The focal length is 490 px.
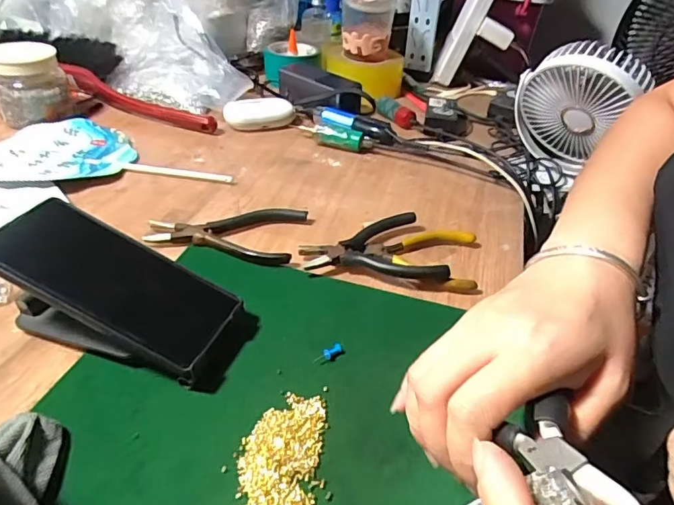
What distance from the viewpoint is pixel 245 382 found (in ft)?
1.129

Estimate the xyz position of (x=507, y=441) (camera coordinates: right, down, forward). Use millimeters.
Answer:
(64, 71, 179)

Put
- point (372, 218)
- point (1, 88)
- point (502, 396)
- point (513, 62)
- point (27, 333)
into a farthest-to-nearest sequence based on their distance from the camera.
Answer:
1. point (513, 62)
2. point (1, 88)
3. point (372, 218)
4. point (27, 333)
5. point (502, 396)

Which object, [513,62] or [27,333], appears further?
[513,62]

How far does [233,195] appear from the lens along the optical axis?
53.1 centimetres

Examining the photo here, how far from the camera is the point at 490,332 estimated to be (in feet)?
0.671

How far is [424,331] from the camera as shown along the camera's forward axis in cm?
38.2

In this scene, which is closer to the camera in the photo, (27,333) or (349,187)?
(27,333)

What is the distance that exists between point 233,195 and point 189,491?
1.038 feet

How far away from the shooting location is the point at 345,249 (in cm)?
43.9

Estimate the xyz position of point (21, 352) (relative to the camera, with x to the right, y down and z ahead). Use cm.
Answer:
(-22.2, 7.1, 36.2)

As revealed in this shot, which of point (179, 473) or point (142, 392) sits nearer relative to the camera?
point (179, 473)

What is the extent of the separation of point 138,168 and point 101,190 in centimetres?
5.1

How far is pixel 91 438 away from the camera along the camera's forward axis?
0.312 m

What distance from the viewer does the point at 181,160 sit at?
0.585 meters

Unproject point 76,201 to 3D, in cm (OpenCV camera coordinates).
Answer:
(-26.0, -5.2, 50.9)

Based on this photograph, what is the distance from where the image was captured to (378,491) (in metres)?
0.288

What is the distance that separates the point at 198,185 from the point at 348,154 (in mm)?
192

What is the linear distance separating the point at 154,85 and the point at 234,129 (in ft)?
0.466

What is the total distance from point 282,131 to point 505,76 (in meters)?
0.481

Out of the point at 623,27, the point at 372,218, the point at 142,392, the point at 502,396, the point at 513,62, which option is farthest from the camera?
the point at 513,62

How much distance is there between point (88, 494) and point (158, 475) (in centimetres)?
3.6

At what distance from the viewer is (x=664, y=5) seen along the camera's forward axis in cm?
73.3
